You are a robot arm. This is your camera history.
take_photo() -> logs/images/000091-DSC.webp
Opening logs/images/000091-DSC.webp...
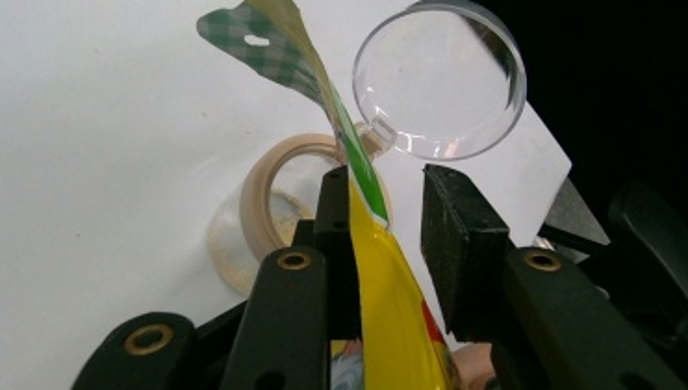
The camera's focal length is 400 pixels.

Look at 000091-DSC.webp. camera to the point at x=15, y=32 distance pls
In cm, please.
Approx. 24.1 centimeters.
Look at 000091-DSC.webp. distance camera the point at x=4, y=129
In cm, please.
Approx. 22.5 centimeters.
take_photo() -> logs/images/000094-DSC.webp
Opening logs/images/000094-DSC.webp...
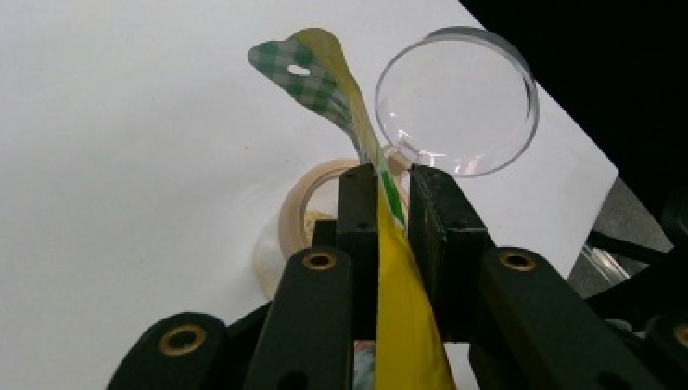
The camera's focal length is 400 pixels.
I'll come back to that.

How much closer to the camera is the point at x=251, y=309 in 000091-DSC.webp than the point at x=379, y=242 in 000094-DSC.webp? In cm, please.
2.4 centimeters.
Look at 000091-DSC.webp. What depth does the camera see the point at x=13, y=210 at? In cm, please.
Approx. 21.6 centimeters.
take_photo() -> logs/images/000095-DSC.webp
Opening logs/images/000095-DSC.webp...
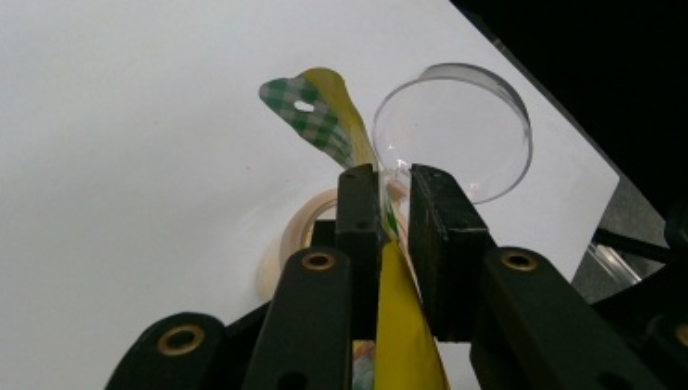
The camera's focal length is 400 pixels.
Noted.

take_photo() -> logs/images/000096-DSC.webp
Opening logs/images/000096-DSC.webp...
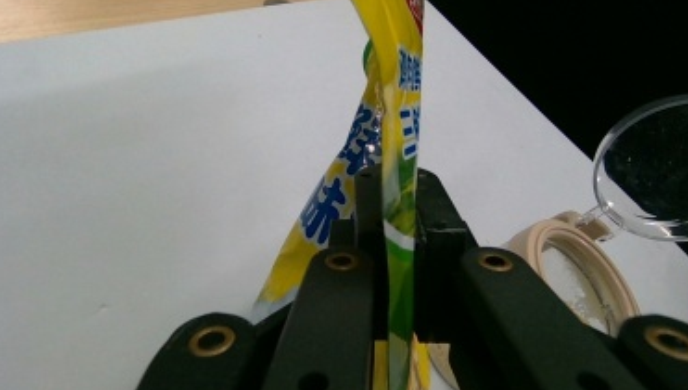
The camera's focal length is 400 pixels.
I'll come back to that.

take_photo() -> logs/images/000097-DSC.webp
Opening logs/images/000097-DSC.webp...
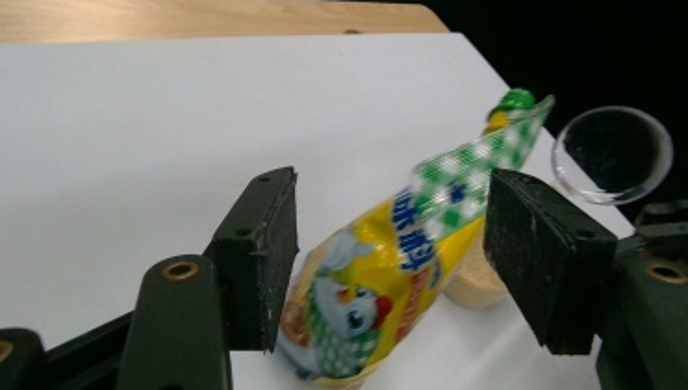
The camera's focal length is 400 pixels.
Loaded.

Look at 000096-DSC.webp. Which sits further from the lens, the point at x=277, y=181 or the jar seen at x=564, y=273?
The point at x=277, y=181.
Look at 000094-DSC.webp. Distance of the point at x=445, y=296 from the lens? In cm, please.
Approx. 8.3 centimeters.
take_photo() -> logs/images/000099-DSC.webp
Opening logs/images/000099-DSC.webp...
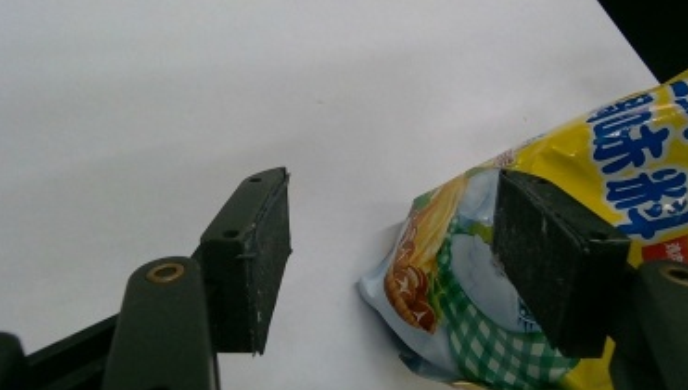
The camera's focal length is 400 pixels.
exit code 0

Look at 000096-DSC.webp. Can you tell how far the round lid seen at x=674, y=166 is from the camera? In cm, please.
Approx. 20.4 centimeters.
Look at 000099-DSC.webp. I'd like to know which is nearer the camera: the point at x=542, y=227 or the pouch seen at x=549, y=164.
The point at x=542, y=227.
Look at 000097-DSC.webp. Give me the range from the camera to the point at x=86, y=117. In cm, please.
Approx. 28.7 centimeters.
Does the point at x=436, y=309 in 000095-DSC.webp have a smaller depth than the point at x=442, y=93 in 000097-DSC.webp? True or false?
True.
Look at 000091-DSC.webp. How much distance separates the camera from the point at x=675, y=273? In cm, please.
Approx. 40.9 centimeters.
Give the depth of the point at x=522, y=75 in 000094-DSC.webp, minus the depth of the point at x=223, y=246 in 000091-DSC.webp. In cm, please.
-9.1 centimeters.
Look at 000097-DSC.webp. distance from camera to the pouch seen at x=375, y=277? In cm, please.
Approx. 20.8 centimeters.
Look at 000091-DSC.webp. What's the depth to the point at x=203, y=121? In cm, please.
Approx. 28.1 centimeters.
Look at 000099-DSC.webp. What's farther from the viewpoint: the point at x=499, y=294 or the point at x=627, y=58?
The point at x=627, y=58.
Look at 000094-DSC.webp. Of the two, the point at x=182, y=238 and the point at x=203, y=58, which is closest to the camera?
The point at x=182, y=238.
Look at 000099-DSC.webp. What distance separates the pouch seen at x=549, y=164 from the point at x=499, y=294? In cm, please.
Approx. 5.0 centimeters.
